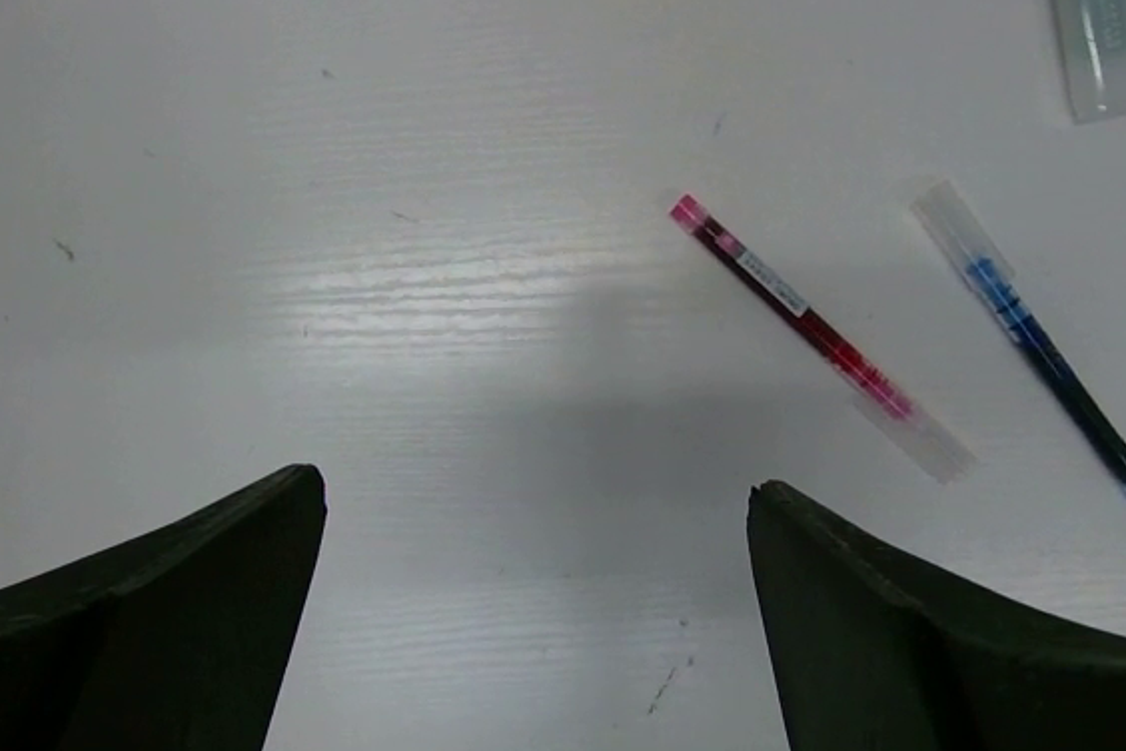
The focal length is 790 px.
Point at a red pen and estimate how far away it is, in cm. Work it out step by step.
Pixel: (929, 444)
Edge pixels: (675, 208), (959, 471)
Size in pixels = √((959 - 675)² + (471 - 208)²) = 387 px
True size ≈ 14.2 cm
Distance = focal length × true size / size in pixels = 790 × 14.2 / 387 = 29.0 cm
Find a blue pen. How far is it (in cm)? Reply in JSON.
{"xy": [943, 210], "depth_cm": 27.7}
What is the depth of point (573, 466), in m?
0.292
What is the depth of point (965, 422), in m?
0.285
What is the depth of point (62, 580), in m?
0.091
